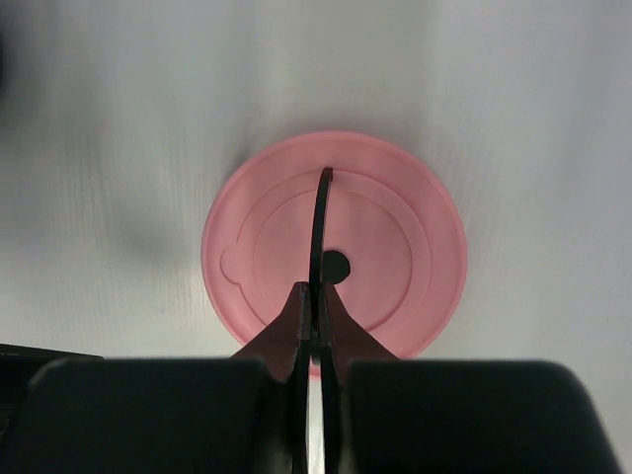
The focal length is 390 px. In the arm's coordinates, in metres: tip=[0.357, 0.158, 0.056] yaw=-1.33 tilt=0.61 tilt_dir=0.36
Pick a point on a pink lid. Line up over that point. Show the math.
Pink lid: at (395, 248)
Where the gripper would land: (322, 261)
Error right in the picture ≈ 0.033 m
Error up in the picture ≈ 0.006 m
Picture right, in the arm's axes = (cos(yaw), sin(yaw)) = (cos(-1.33), sin(-1.33)) = (0.238, -0.971)
Picture up, in the arm's axes = (-sin(yaw), cos(yaw)) = (0.971, 0.238)
Move = error right × picture right + error up × picture up = 0.033 × (0.238, -0.971) + 0.006 × (0.971, 0.238) = (0.014, -0.031) m
Target = tip + move = (0.357, 0.158) + (0.014, -0.031) = (0.371, 0.127) m
Distance to move = √(0.014² + (-0.031)²) = 0.034 m
Lined up before moving (within 0.02 m)? 0.034 ≥ 0.02, so no
